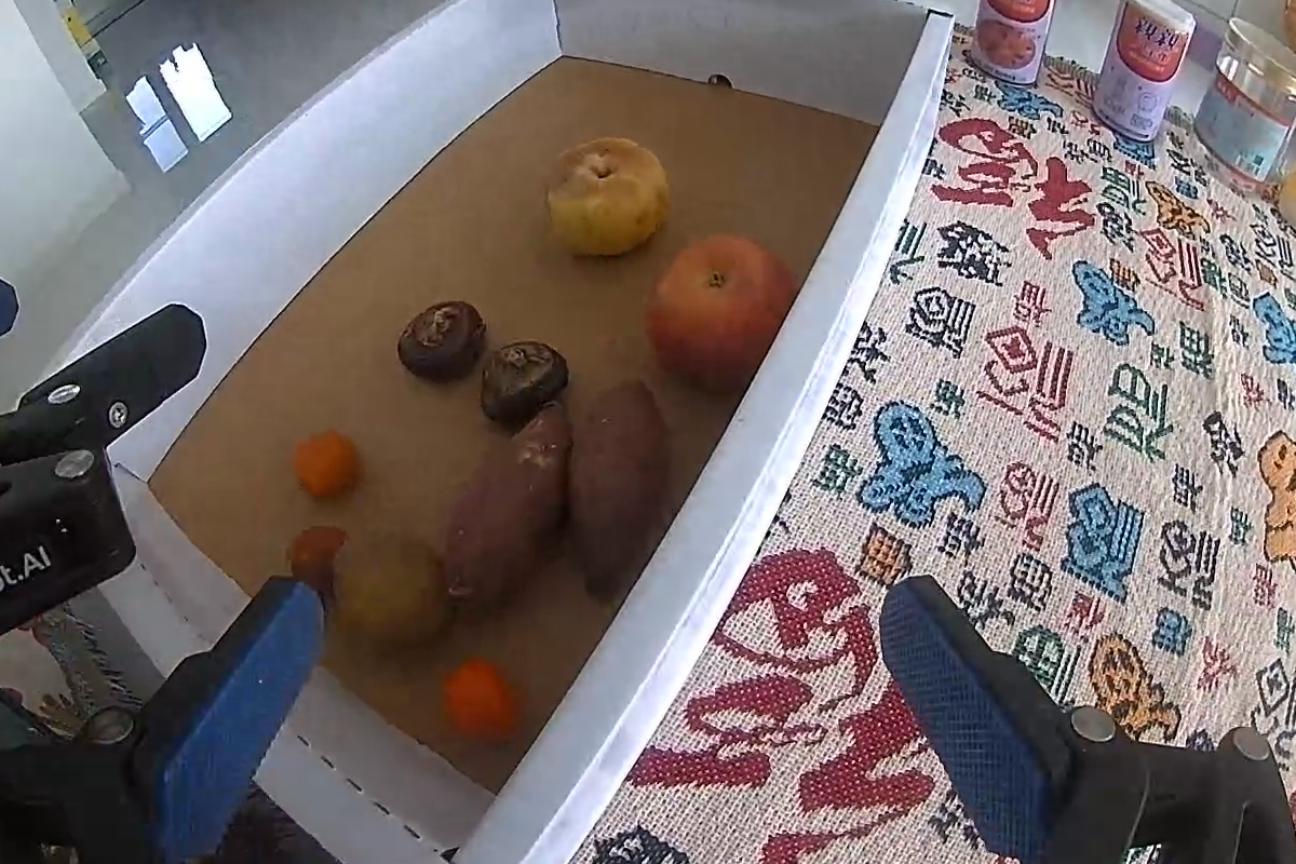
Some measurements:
Between the white-walled box at (451, 853) and the image centre, which has the larger pixel x-coordinate, the centre or the object?
The centre.

Is the right half of the image free of the part of the white-walled box at (451, 853)?
Yes.

